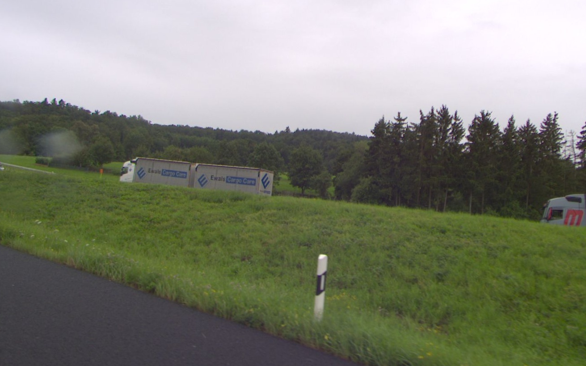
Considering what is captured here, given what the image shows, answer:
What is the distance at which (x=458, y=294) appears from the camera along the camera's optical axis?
800 centimetres

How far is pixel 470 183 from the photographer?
6082 cm

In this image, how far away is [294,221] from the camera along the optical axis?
44.0ft

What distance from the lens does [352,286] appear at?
878cm

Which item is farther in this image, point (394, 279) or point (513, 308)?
point (394, 279)

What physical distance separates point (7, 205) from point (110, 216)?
5222mm

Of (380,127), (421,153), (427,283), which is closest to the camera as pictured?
(427,283)

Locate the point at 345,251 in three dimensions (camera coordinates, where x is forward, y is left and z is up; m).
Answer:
(10.17, -1.23, -1.55)

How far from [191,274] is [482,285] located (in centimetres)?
569

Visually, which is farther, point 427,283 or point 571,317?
point 427,283

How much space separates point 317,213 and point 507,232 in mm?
5883

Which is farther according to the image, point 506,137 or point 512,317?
point 506,137

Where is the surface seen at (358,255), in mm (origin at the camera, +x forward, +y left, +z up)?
(10217, -1553, -1639)

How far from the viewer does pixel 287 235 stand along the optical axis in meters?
12.0

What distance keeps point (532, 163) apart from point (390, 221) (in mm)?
58196

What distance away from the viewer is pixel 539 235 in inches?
432

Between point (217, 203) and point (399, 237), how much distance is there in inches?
303

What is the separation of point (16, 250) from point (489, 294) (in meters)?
8.99

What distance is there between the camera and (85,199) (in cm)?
1761

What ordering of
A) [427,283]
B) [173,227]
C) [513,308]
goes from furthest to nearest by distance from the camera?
[173,227]
[427,283]
[513,308]

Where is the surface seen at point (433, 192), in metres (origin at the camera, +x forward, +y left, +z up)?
(65.40, -21.35, -1.37)

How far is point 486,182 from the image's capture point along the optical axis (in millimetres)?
60533

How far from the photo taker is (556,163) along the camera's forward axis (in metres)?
68.4
